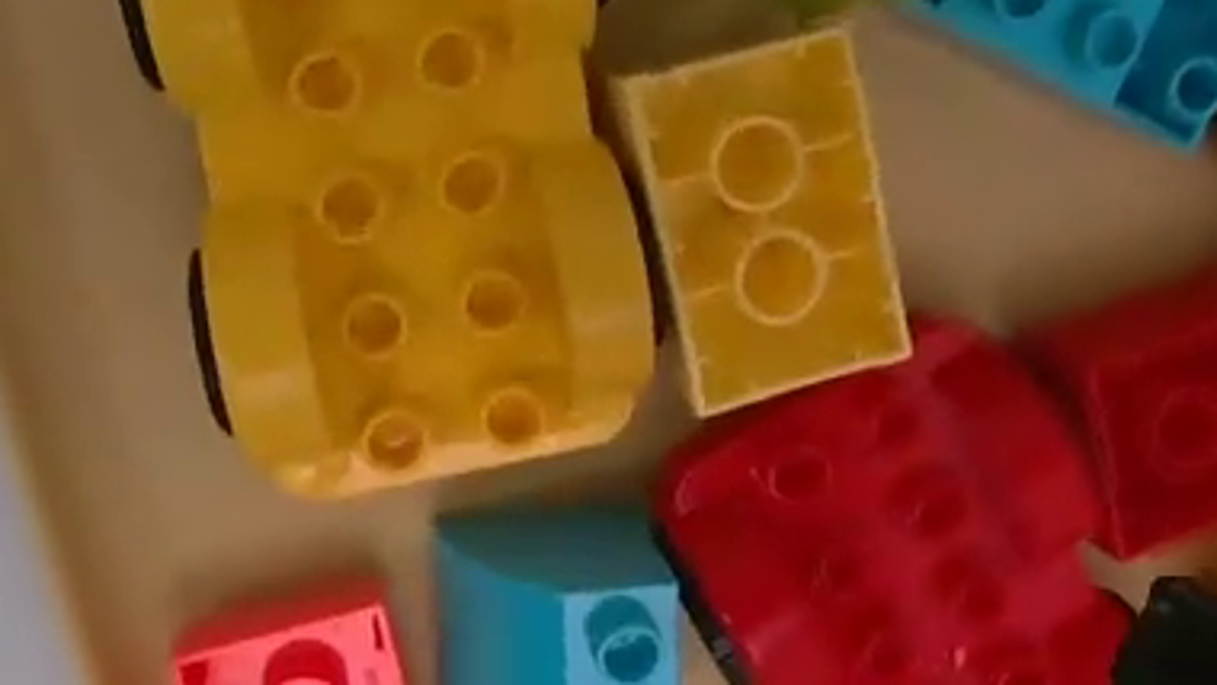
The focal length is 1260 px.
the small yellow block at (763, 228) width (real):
31mm.
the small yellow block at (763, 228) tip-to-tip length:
47mm.
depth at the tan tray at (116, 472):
186mm.
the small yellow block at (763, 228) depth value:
170mm.
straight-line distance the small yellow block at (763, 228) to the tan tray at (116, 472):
101mm.
